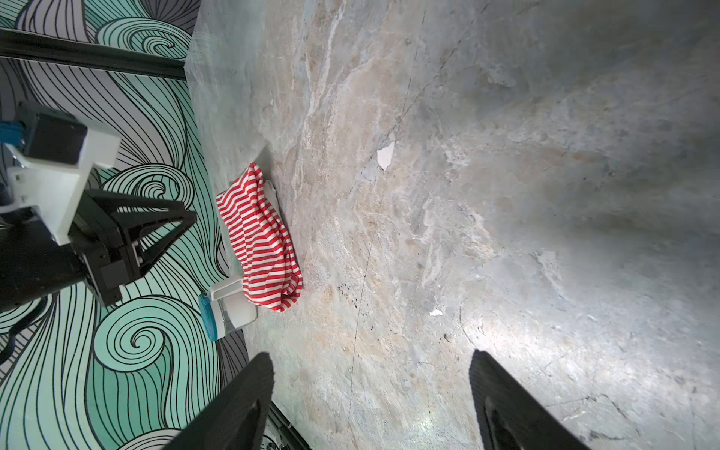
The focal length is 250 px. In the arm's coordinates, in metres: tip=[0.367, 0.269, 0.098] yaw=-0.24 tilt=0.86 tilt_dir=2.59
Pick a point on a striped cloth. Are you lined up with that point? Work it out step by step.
Striped cloth: pixel (261, 242)
Where the gripper would land if lowered straight down: (477, 285)
Offset right in the picture ~ -0.277 m
Offset up in the picture ~ -0.035 m (measured parallel to the ground, though from here the point appears above the landing spot)
Picture right, in the arm's axes = (cos(yaw), sin(yaw)) = (cos(-0.24), sin(-0.24)) = (0.971, -0.238)
Picture up, in the arm's axes = (-sin(yaw), cos(yaw)) = (0.238, 0.971)
Move = offset right * picture right + offset up * picture up = -0.277 * (0.971, -0.238) + (-0.035) * (0.238, 0.971) = (-0.277, 0.032) m
Target = tip + move = (0.367, 0.269) + (-0.277, 0.032) = (0.090, 0.301) m
Length of the move = sqrt((-0.277)**2 + 0.032**2) = 0.279 m
Lined up (within 0.02 m)? 0.279 >= 0.02, so no
